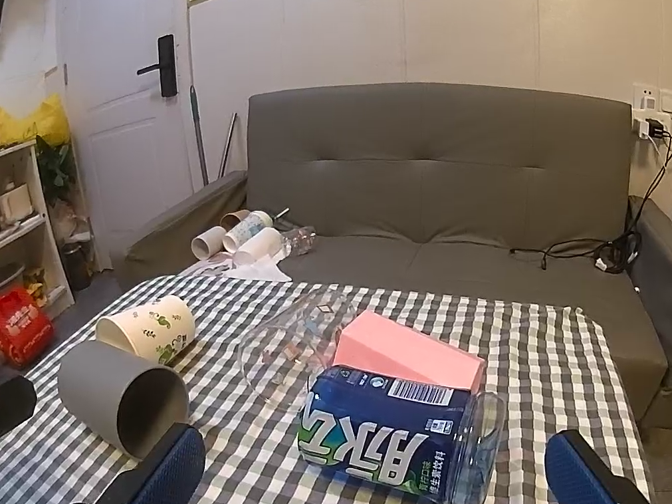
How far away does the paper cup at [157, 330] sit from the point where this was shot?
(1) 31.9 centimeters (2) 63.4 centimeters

(1) 31.9 centimeters

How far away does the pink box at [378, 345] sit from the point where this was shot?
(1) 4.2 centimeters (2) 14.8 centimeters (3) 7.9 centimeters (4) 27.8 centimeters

(4) 27.8 centimeters

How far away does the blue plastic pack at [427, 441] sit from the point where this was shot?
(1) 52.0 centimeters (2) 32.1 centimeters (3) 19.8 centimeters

(3) 19.8 centimeters

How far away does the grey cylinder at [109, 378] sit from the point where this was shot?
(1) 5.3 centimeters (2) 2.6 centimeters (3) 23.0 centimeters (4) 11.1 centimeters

(3) 23.0 centimeters

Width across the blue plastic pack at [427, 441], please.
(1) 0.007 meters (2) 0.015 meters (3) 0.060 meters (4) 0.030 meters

(3) 0.060 meters

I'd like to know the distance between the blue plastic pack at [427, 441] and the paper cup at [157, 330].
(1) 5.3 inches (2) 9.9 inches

(2) 9.9 inches

